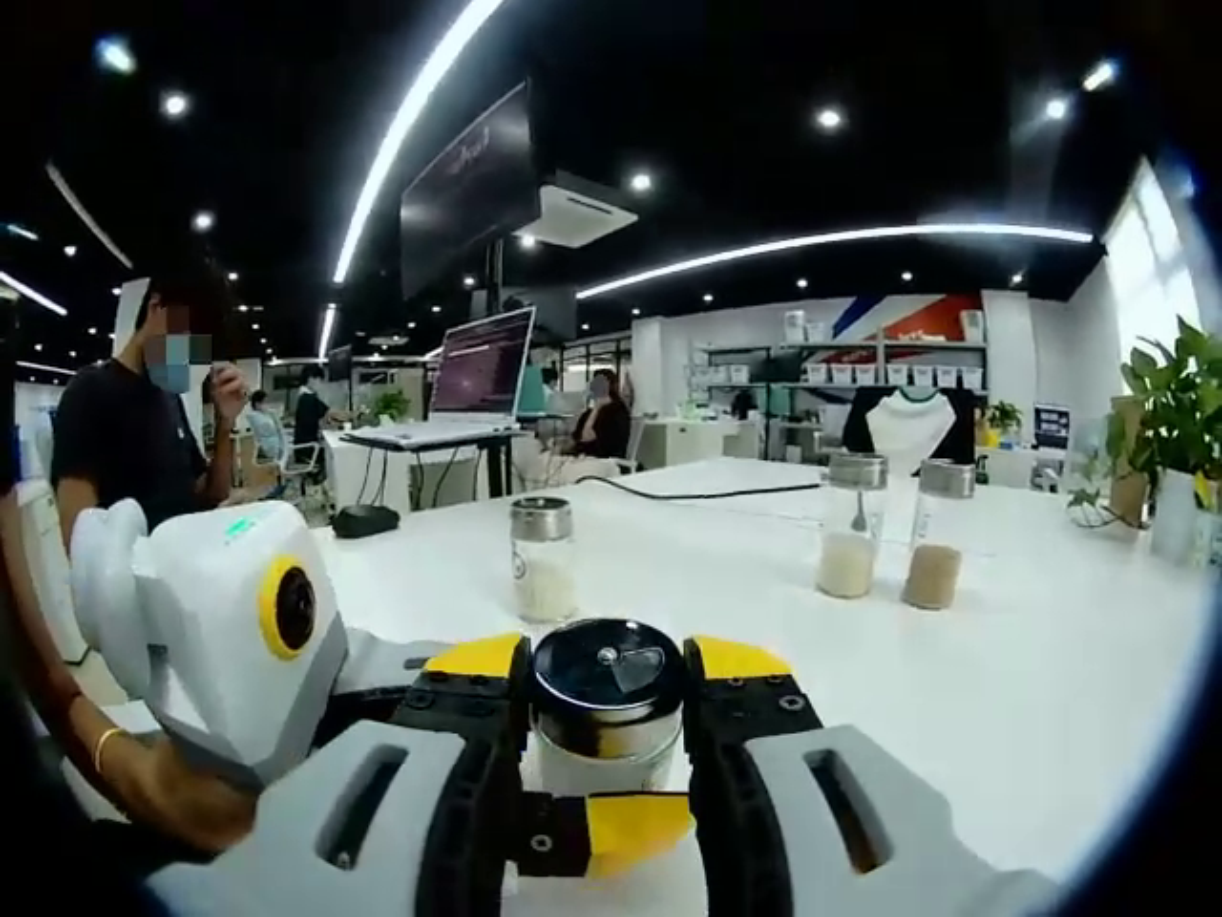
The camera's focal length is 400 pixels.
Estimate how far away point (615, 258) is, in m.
4.598
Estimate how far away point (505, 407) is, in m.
0.769
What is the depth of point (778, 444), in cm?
477.3
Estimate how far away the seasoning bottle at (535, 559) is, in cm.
28.9
